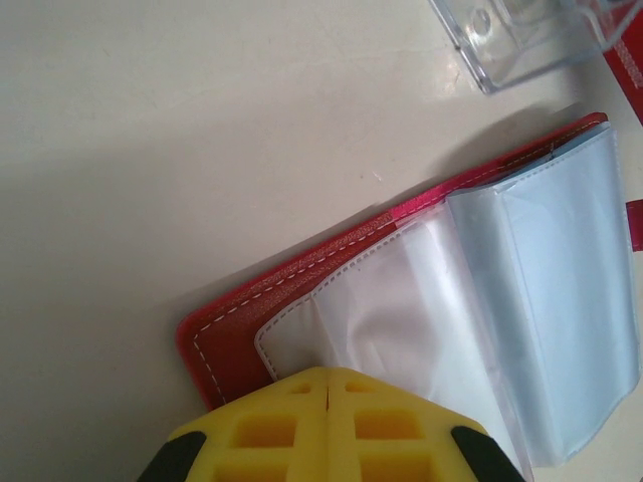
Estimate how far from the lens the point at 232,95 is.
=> It's 81 mm away.
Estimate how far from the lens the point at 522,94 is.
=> It's 128 mm away.
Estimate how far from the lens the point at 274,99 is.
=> It's 86 mm away.
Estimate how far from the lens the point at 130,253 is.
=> It's 74 mm away.
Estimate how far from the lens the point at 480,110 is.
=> It's 118 mm away.
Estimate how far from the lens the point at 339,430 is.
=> It's 63 mm away.
